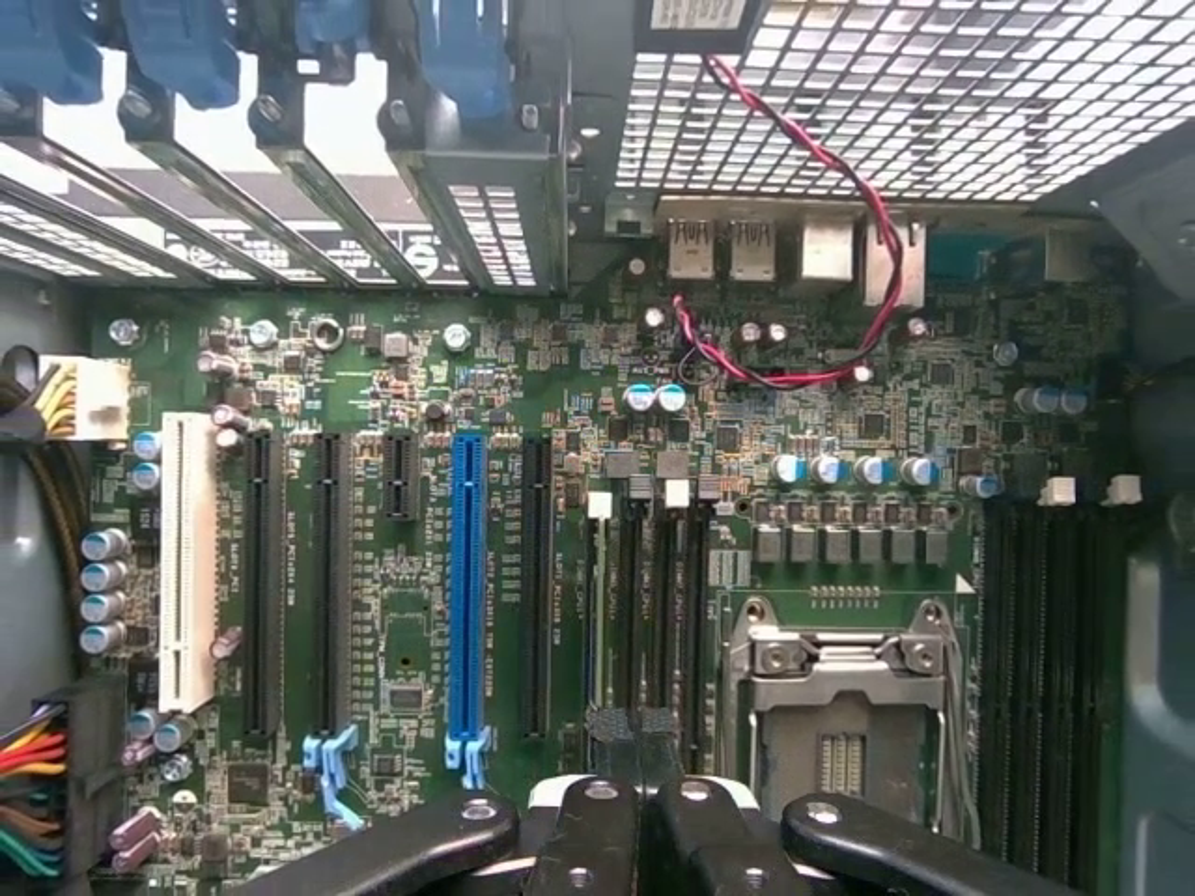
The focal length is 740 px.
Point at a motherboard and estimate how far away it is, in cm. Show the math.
Pixel: (450, 531)
Opposite edges: (122, 596), (983, 537)
Span in pixels = sqrt((983 - 122)**2 + (596 - 537)**2) = 863 px
Physical span ~ 27.1 cm
Distance = focal length * physical span / span in pixels = 740 * 27.1 / 863 = 23.2 cm
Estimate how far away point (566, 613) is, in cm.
23.0
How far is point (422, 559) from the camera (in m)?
0.228
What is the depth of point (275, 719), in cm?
22.2
